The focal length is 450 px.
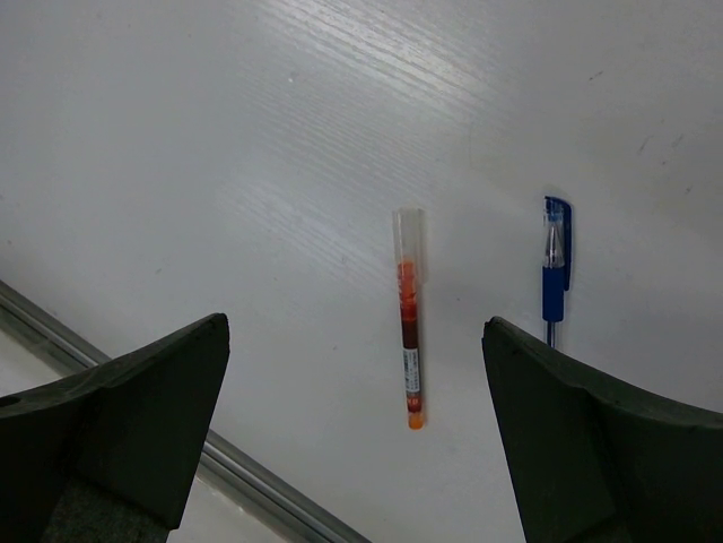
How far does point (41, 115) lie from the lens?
31.6 cm

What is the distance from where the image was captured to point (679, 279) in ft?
0.69

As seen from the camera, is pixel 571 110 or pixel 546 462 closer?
pixel 546 462

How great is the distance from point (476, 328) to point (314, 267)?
0.10 metres

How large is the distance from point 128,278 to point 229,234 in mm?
108

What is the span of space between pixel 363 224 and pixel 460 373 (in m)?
0.11

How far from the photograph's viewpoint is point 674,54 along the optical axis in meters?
0.19

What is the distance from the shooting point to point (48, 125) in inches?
12.47

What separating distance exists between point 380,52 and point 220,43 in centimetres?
9.7

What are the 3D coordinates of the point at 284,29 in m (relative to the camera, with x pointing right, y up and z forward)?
(-0.047, 0.129, 0.239)

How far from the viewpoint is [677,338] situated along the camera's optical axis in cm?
22.0

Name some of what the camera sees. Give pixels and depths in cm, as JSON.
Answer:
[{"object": "red-orange pen", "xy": [407, 335], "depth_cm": 26.3}, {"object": "metal rail", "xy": [72, 346], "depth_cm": 38.8}, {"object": "blue pen", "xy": [555, 272], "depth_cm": 22.5}]

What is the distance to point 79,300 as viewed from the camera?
366mm

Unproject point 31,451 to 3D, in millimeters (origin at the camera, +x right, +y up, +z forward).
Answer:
(-50, -27, 64)

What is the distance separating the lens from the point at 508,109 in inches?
8.42

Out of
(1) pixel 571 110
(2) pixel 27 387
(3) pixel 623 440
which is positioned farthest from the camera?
(2) pixel 27 387

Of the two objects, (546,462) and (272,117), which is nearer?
(546,462)

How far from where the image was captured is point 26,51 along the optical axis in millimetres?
302
